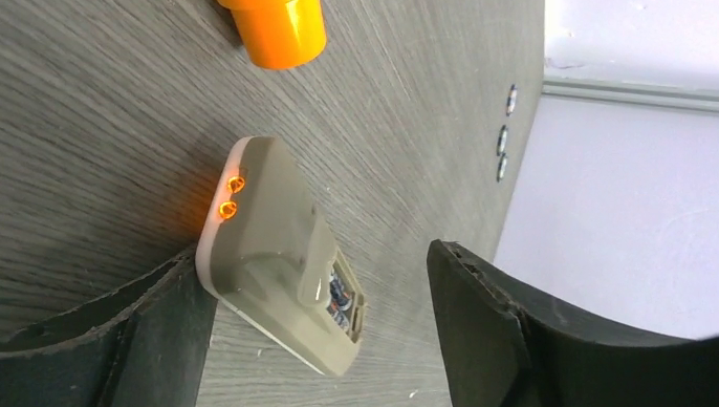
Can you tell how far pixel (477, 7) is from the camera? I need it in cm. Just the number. 36.3
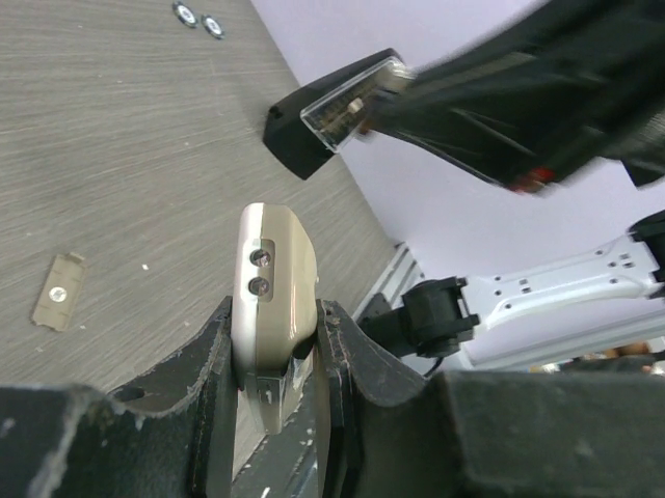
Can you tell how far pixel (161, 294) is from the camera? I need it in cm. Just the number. 38.1
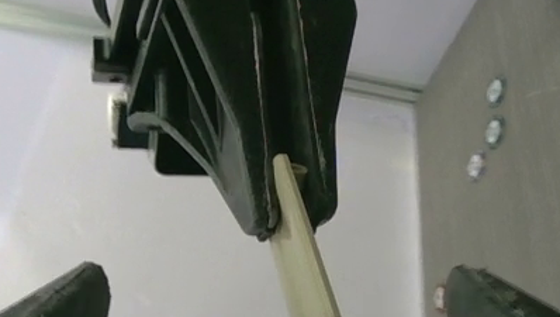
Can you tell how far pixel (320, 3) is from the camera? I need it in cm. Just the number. 18.7
